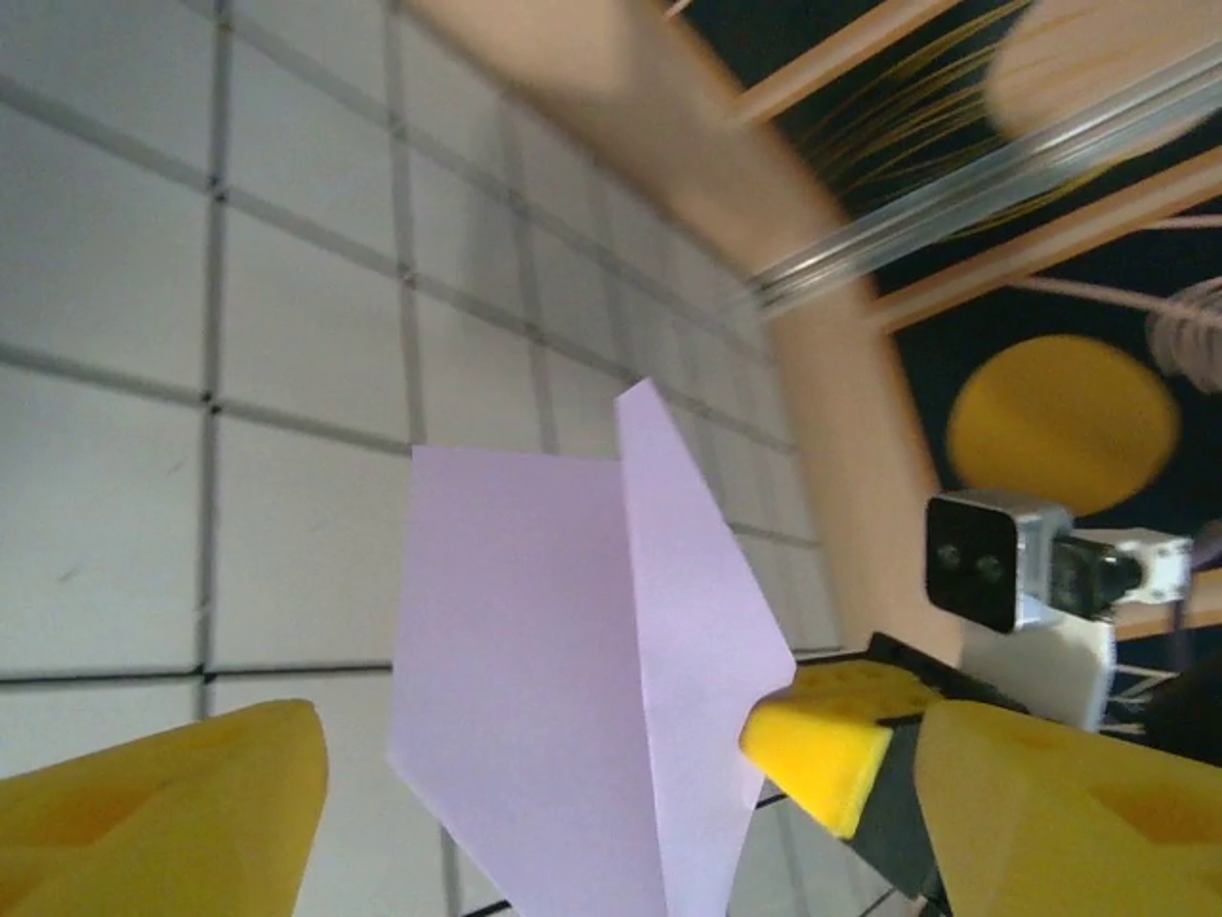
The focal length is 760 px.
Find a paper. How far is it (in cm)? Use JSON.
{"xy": [592, 644], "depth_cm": 23.0}
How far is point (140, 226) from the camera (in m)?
0.284
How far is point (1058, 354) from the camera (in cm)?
72.5
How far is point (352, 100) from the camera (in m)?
0.405
